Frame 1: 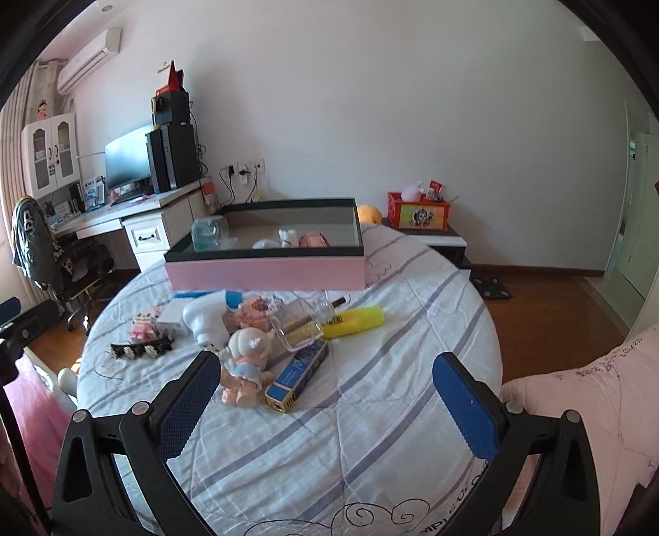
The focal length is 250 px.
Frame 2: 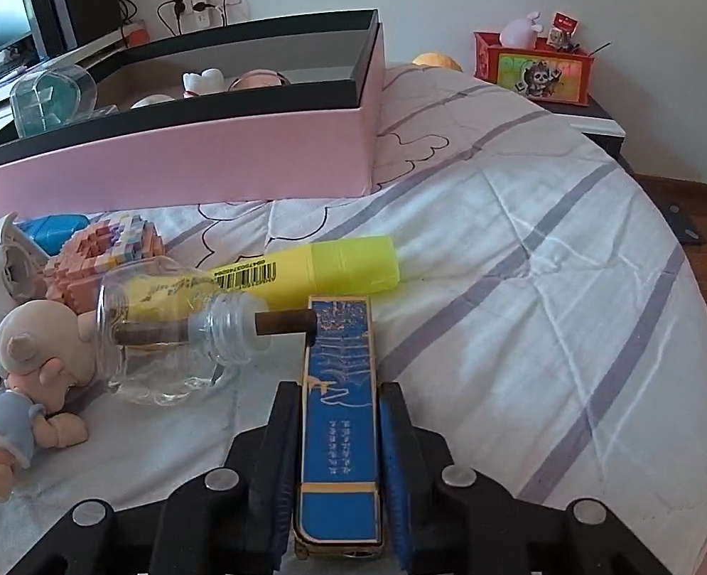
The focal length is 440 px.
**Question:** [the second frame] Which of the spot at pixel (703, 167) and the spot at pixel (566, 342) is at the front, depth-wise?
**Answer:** Looks like the spot at pixel (566, 342).

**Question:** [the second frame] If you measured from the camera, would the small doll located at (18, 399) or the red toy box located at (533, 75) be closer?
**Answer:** The small doll.

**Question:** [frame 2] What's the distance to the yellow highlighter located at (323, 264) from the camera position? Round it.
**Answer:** Looks like 15 centimetres.

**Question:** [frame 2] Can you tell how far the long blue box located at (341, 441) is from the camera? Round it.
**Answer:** Approximately 9 centimetres.

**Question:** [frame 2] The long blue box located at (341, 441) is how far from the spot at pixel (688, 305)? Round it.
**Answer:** That's roughly 15 centimetres.

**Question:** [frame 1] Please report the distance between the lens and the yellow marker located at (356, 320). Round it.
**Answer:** I'd estimate 25 centimetres.

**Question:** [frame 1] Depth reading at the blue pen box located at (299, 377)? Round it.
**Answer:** It's 19 centimetres away.

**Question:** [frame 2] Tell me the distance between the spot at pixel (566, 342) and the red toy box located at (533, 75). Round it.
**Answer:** They're about 120 centimetres apart.

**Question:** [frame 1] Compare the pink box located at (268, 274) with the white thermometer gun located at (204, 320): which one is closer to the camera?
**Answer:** It's the white thermometer gun.

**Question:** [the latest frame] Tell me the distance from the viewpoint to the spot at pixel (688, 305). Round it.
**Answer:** 14 centimetres from the camera.

